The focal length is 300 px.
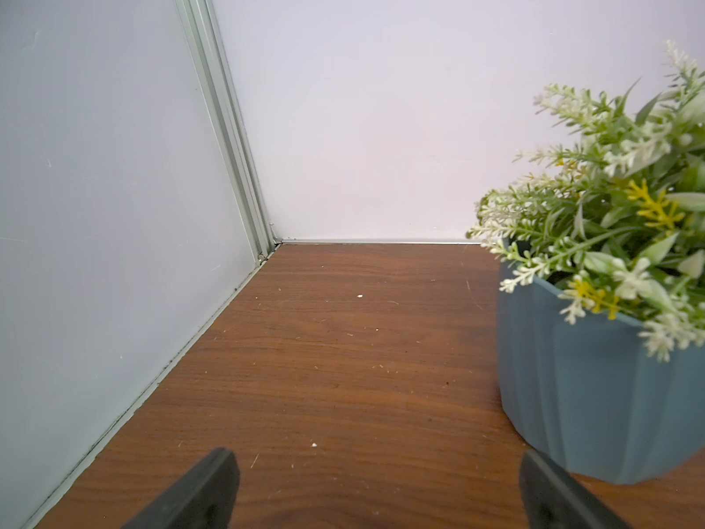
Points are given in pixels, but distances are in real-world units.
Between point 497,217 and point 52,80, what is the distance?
35.2 centimetres

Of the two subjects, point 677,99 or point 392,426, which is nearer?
point 677,99

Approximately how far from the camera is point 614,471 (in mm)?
145

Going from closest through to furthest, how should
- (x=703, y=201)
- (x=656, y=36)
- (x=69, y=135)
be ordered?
(x=703, y=201) → (x=69, y=135) → (x=656, y=36)

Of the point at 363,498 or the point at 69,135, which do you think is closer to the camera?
the point at 363,498

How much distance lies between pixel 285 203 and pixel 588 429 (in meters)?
0.48

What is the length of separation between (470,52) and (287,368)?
1.327 feet

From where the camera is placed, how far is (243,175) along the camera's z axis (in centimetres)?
48.1

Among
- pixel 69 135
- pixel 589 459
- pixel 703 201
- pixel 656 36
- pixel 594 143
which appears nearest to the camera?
pixel 703 201

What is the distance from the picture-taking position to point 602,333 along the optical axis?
11.2 centimetres

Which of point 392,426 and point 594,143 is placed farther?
point 392,426

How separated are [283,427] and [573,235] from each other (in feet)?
0.72

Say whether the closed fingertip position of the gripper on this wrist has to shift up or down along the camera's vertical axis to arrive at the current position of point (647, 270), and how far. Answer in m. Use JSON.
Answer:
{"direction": "up", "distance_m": 0.055}

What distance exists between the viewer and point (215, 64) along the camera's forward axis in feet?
1.40

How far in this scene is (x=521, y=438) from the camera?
191 mm

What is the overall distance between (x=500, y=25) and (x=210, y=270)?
46.6 cm

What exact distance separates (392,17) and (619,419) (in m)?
0.43

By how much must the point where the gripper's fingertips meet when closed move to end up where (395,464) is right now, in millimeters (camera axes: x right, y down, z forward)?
(22, 68, 96)

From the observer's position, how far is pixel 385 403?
22.9 centimetres

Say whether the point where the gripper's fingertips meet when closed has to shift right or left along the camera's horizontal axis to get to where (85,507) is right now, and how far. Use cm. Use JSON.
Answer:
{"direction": "left", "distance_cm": 18.4}

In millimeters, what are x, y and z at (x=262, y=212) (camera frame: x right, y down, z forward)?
(-151, -79, 524)

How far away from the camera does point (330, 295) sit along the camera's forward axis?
1.218ft

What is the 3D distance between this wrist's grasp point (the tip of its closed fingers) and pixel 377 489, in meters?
0.12

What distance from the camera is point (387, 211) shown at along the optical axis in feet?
1.61

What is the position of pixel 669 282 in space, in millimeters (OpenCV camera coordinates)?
(114, 6, 98)

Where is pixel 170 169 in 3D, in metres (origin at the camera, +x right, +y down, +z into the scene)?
(-0.215, -0.104, 0.377)

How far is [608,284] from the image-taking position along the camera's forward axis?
0.348 feet
